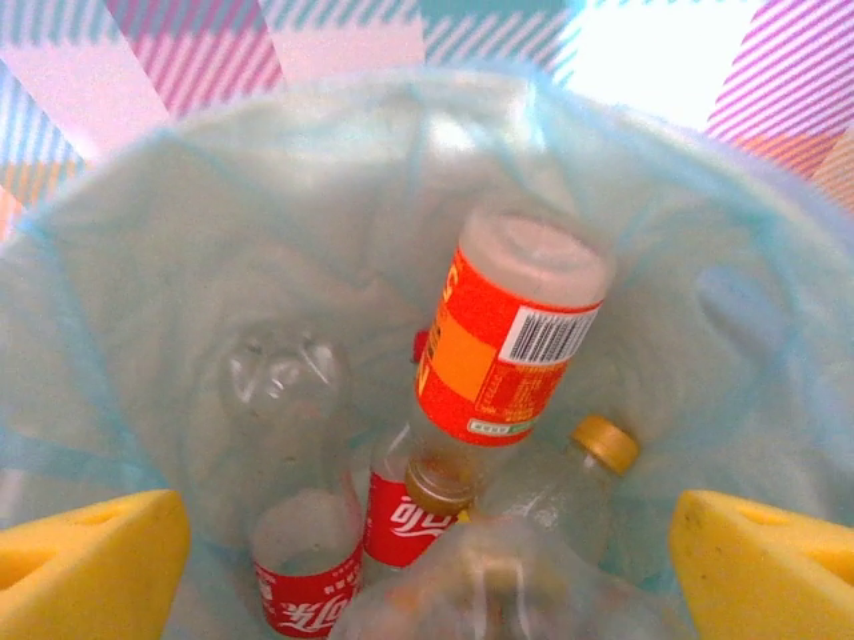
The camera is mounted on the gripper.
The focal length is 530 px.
> Are the gripper and the bin located at (160,268) aligned to within 4 centimeters?
no
> So is the orange-labelled bottle located at (514,340) left of the fingers, or right of them?
right
> How far does the arm still need to advance before the fingertips are even with the bin located at (160,268) in centimetres? No need to be exact. Leave out the unit.
12
> After a 23 centimeters push forward along its pointing axis, is the end effector still shy of the orange-labelled bottle located at (514,340)?
no
